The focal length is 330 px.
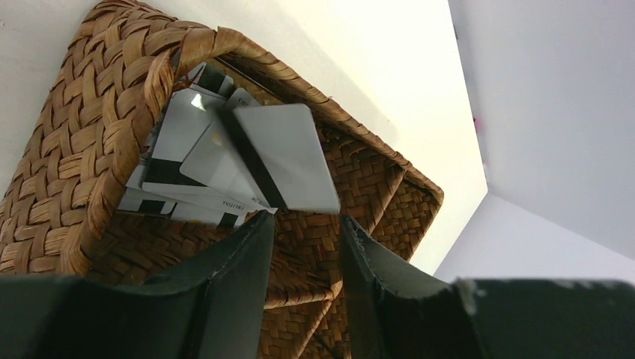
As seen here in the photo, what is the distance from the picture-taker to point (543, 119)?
378mm

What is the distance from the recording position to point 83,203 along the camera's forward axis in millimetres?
87

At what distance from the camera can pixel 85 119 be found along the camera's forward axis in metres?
0.100

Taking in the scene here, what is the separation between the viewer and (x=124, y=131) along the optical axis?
8.1 centimetres

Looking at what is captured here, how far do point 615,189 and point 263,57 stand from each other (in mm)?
527

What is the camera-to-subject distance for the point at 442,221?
1.943 ft

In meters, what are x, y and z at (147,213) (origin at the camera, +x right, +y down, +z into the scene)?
(-0.091, 0.016, 0.175)

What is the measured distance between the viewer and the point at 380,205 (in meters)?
0.199

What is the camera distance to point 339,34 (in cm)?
21.7

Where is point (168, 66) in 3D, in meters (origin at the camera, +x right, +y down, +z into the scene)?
(-0.035, -0.028, 0.077)

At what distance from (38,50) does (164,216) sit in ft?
0.314

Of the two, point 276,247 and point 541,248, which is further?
point 541,248

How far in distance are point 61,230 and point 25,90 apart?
0.069m

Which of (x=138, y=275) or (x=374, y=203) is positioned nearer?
(x=138, y=275)

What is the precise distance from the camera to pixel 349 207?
0.211 m

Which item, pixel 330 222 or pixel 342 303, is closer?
pixel 330 222

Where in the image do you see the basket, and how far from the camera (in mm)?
(89, 127), 98 mm

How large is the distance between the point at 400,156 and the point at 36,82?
0.167m
